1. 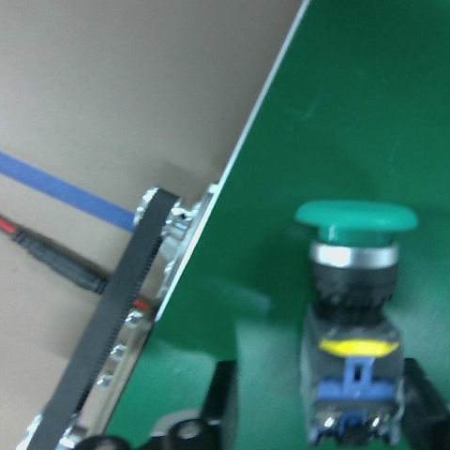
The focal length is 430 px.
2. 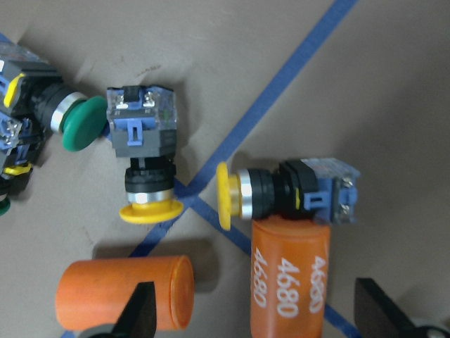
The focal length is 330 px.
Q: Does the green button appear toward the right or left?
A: left
